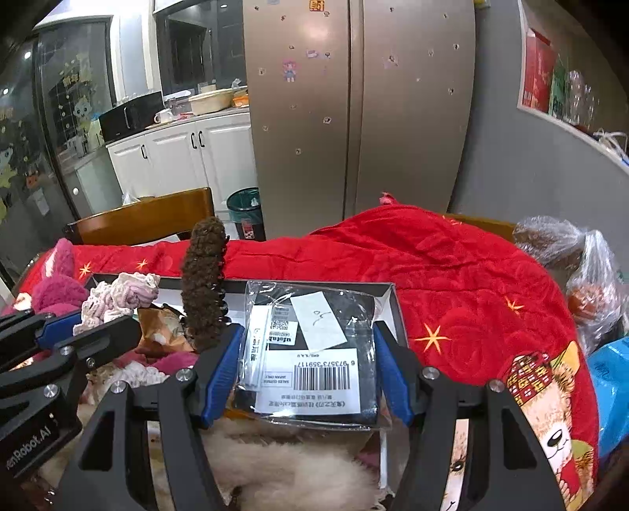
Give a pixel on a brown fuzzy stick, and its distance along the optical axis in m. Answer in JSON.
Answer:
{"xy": [205, 283], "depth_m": 0.164}

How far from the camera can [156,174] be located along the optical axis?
141.8 centimetres

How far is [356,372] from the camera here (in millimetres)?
96

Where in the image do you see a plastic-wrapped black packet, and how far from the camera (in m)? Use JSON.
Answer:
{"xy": [315, 349], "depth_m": 0.105}

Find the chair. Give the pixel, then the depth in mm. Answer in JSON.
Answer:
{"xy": [146, 219], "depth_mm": 410}

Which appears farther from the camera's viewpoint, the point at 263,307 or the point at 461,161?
the point at 461,161

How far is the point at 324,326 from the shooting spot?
113mm

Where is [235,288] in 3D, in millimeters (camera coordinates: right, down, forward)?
(-58, 20, 186)

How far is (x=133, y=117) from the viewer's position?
1094mm

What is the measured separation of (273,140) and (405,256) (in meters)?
0.850

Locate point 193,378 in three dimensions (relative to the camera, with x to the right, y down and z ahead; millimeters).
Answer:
(-39, 40, 69)

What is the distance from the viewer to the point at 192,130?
3.966ft

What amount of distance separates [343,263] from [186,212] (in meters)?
0.303

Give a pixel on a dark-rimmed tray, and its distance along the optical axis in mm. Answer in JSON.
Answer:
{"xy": [396, 310], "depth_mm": 165}

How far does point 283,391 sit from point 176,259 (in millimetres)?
229

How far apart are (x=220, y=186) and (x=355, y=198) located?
950mm

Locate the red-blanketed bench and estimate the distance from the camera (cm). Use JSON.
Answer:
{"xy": [472, 283], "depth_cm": 21.0}

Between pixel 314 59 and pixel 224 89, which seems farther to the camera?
pixel 224 89

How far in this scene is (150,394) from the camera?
2.46 inches

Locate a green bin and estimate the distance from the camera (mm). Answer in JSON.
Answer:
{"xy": [245, 210], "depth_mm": 1274}

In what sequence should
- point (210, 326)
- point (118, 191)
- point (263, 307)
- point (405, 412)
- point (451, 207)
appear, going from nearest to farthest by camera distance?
point (405, 412) < point (263, 307) < point (210, 326) < point (451, 207) < point (118, 191)

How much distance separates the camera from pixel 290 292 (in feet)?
0.425

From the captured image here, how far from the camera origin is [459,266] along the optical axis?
22.2 cm
